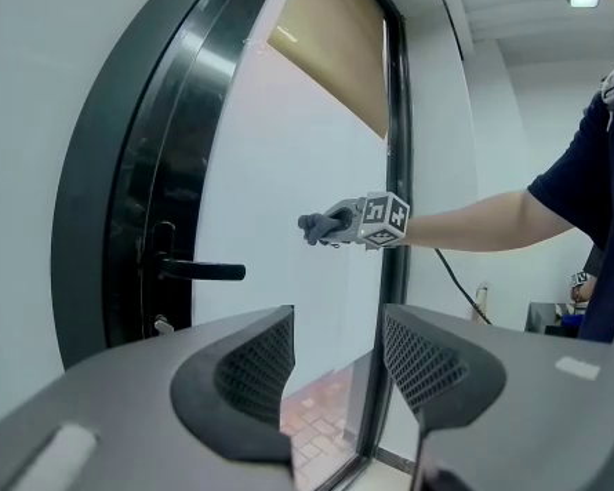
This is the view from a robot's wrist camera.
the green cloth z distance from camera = Green cloth not visible.
pixel of the handle = 202,269
camera range to the spot at pixel 265,200 = 15.9 in.
